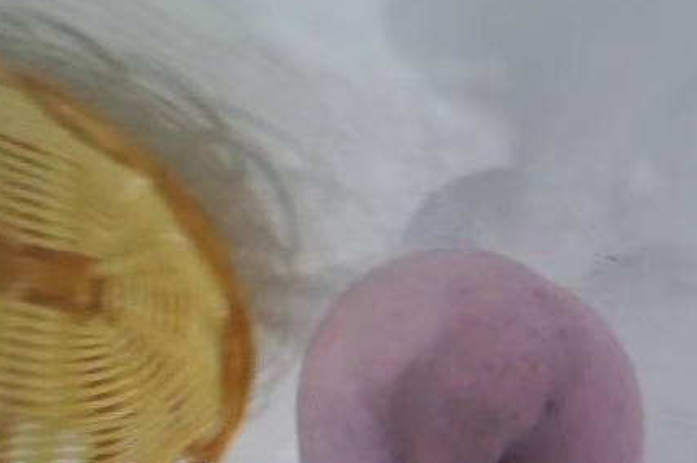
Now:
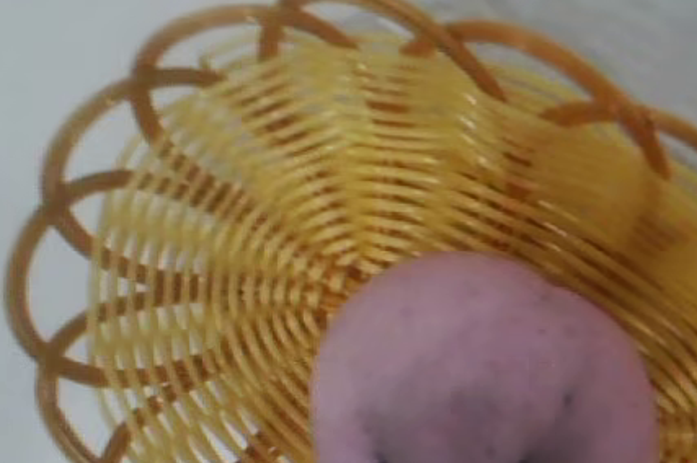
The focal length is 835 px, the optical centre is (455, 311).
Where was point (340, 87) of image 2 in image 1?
out of view
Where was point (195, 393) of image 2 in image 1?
out of view
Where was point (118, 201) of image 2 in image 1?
out of view
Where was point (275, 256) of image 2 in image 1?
out of view
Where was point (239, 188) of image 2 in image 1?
out of view
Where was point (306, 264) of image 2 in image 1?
out of view
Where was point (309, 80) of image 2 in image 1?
out of view
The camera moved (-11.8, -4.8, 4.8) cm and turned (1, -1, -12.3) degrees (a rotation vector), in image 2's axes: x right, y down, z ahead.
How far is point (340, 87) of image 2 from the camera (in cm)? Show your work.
Same point in image 1: out of view, so can't triangulate
Depth by eye ~ 14.5 cm
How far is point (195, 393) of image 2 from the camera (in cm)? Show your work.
Same point in image 1: out of view, so can't triangulate
Depth by eye ~ 17.0 cm
